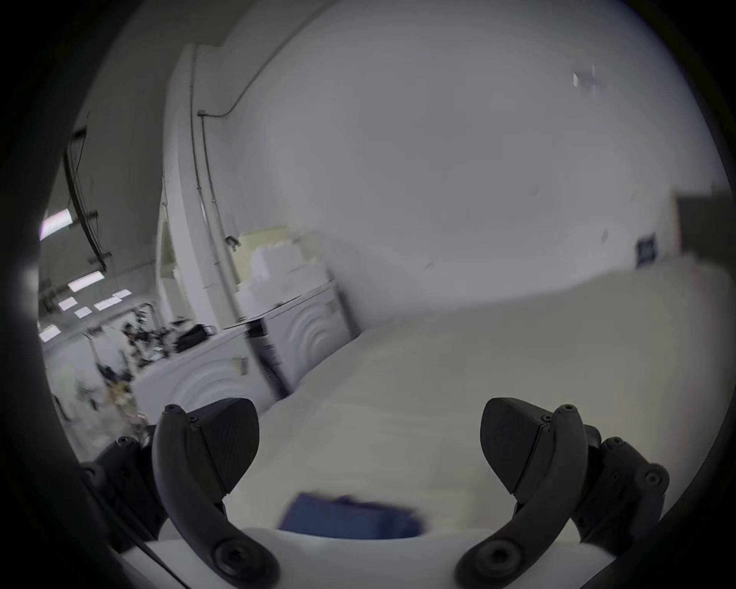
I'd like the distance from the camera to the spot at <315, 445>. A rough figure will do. Approx. 500 millimeters
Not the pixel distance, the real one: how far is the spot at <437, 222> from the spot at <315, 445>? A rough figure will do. Approx. 1089 millimeters
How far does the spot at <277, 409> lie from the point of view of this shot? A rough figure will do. Approx. 733 millimeters
